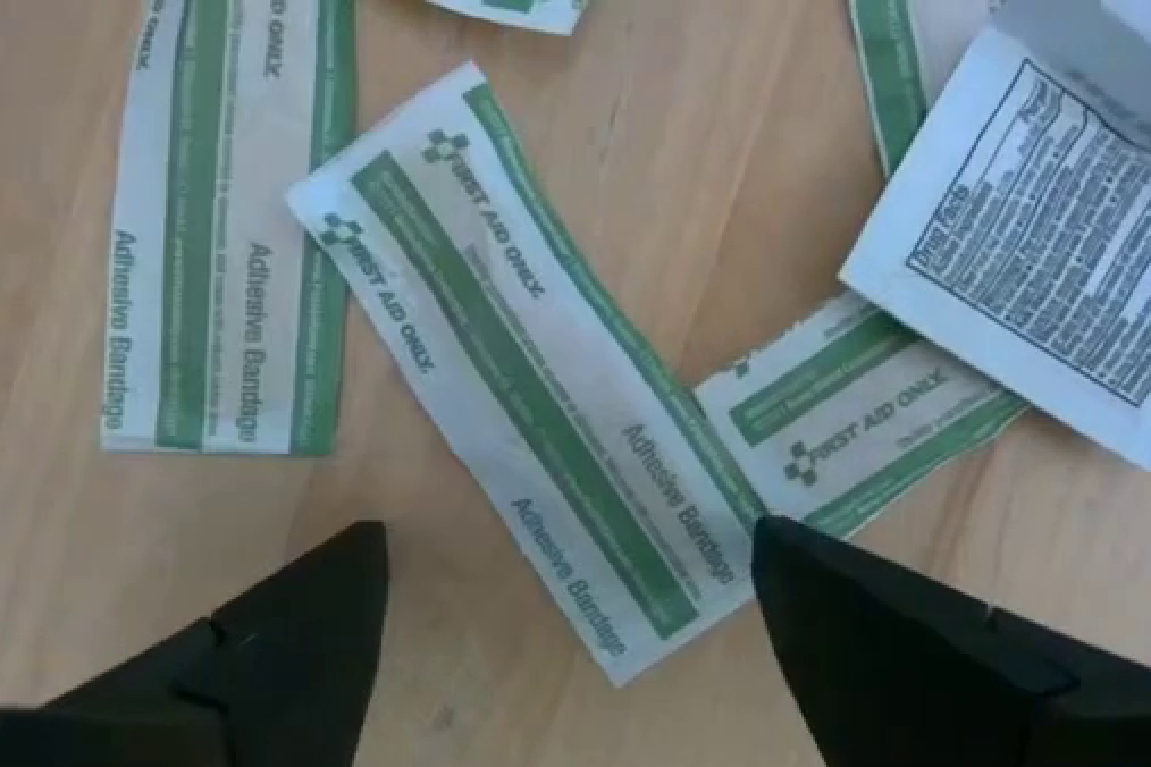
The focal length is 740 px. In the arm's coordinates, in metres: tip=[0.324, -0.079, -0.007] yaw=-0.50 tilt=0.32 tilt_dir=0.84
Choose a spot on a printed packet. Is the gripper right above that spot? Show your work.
Printed packet: pixel (1059, 205)
Where the gripper would land: (564, 543)
Gap right in the picture ≈ 0.072 m
Gap up in the picture ≈ 0.050 m
Picture right, in the arm's axes = (cos(yaw), sin(yaw)) = (cos(-0.50), sin(-0.50)) = (0.878, -0.479)
Picture up, in the arm's axes = (-sin(yaw), cos(yaw)) = (0.479, 0.878)
Move = gap right × picture right + gap up × picture up = 0.072 × (0.878, -0.479) + 0.050 × (0.479, 0.878) = (0.087, 0.009) m
Goal = tip + move = (0.324, -0.079) + (0.087, 0.009) = (0.411, -0.070) m
Distance to move = √(0.087² + 0.009²) = 0.087 m
Lined up (within 0.02 m)? 0.087 ≥ 0.02, so no
